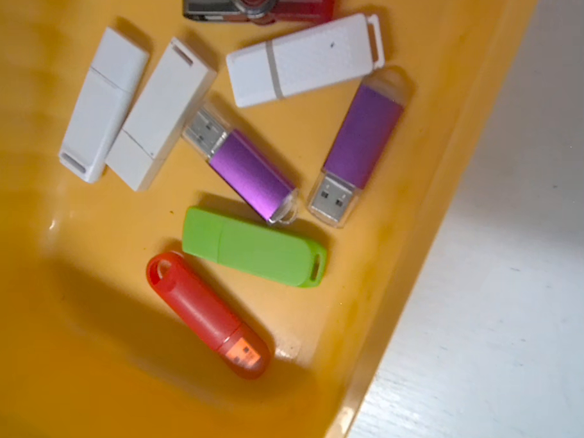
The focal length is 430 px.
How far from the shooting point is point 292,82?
16.2cm

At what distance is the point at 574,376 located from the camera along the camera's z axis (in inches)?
6.05

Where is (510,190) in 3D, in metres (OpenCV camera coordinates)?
(0.078, -0.009, 0.151)

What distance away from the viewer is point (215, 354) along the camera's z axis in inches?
7.40

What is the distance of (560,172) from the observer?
0.15 m

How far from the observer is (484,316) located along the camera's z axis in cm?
15.9

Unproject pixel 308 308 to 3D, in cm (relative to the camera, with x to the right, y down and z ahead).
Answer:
(0.7, 3.5, 17.6)

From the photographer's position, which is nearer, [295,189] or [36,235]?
[295,189]

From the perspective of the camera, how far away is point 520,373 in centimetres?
15.8

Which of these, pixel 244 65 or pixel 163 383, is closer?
pixel 244 65

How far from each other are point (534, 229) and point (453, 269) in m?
0.03

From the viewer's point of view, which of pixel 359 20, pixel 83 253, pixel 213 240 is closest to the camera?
pixel 359 20

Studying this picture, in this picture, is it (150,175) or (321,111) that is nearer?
(321,111)

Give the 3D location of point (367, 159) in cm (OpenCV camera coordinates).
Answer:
(2.8, -1.9, 15.7)

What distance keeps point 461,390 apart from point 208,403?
0.360ft

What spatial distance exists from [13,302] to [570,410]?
234 millimetres

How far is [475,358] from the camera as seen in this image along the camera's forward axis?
0.16m

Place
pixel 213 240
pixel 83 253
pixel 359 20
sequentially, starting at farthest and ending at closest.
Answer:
1. pixel 83 253
2. pixel 213 240
3. pixel 359 20

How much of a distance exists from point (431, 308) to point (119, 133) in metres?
0.14

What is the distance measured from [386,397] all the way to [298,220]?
7.8cm

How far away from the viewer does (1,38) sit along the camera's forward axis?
0.551 feet

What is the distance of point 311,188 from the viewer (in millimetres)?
169

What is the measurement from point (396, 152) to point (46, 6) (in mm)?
141
